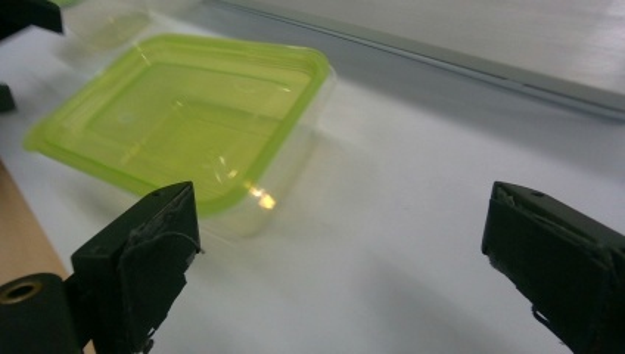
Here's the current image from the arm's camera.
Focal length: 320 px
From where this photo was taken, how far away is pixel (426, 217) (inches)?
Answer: 6.2
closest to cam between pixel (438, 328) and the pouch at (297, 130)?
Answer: no pouch in this image
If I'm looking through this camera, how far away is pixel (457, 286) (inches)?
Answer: 5.4
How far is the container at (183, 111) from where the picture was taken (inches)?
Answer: 9.2
